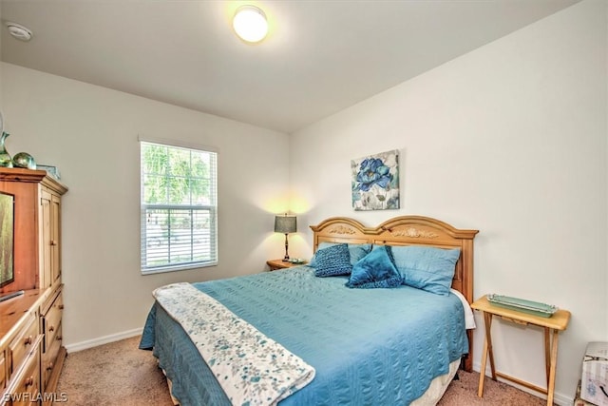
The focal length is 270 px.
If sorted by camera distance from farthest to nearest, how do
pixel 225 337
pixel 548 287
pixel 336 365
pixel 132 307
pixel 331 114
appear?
pixel 331 114, pixel 132 307, pixel 548 287, pixel 225 337, pixel 336 365

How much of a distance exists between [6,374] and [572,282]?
10.5ft

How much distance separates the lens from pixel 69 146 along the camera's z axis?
2.78 m

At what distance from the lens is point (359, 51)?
7.75 feet

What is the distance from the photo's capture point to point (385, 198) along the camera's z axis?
120 inches

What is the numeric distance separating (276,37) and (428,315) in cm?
237

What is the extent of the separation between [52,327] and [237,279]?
57.9 inches

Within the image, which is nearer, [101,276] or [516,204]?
[516,204]

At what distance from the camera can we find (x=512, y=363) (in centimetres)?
213

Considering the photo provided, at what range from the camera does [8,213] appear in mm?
1612

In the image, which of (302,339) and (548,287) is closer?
(302,339)

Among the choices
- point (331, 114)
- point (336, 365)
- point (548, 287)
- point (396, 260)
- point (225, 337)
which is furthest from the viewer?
point (331, 114)

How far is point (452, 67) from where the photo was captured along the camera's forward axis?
8.30 feet

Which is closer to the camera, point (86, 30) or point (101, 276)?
point (86, 30)

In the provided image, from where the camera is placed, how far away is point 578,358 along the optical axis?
1846 millimetres

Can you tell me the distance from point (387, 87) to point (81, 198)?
3.50m

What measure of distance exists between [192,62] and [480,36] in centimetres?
249

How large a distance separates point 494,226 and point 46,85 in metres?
4.37

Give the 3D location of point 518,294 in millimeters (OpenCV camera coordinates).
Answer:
(1679, 715, 2113)

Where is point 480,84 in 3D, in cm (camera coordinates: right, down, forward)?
(154, -104, 236)

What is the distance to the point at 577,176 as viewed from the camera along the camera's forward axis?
6.15 feet

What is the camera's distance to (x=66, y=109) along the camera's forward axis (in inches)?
109

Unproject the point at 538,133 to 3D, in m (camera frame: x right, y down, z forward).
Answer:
(1.77, -0.53, 2.04)
